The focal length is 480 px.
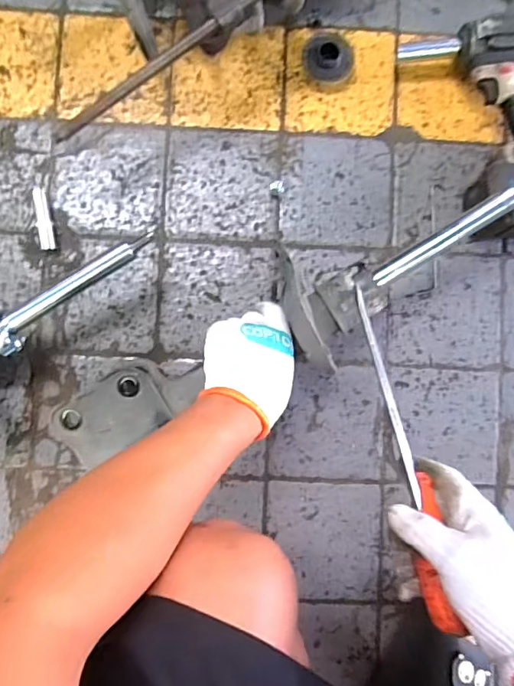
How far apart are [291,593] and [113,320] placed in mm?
412

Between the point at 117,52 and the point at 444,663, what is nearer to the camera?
the point at 444,663

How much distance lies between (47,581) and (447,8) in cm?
83.5

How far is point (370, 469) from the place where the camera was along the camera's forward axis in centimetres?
63.0

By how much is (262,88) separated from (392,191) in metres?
0.228

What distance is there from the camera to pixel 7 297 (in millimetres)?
630

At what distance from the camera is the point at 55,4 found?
0.657m

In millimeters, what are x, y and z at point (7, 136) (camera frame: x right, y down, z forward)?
(-336, -277, 644)

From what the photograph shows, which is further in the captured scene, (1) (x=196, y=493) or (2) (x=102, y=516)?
(1) (x=196, y=493)

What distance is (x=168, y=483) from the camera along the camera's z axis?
1.163 ft

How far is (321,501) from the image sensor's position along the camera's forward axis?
625 mm

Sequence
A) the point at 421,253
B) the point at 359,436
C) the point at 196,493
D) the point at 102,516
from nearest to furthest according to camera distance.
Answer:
the point at 102,516, the point at 196,493, the point at 421,253, the point at 359,436

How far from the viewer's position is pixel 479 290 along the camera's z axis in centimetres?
65.1

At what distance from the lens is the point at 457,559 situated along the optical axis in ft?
1.074

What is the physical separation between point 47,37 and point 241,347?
0.530 meters

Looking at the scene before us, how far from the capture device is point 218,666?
1.033 feet

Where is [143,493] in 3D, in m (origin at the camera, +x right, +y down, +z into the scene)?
(-0.081, 0.107, 0.340)

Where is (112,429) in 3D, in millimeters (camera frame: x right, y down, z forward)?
(-169, 102, 562)

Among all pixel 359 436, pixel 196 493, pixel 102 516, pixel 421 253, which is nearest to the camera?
pixel 102 516

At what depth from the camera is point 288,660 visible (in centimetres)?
32.9

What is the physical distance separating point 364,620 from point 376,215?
21.02 inches

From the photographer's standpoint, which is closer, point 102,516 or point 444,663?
point 102,516

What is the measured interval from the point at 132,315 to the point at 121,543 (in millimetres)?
367
